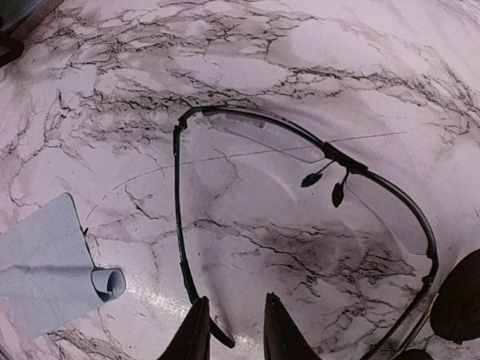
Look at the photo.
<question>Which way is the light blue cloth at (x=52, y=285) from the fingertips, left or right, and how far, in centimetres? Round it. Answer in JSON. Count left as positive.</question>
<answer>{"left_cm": 12}</answer>
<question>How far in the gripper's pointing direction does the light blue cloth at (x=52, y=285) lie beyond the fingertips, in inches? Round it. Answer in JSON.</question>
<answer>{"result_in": 1}</answer>
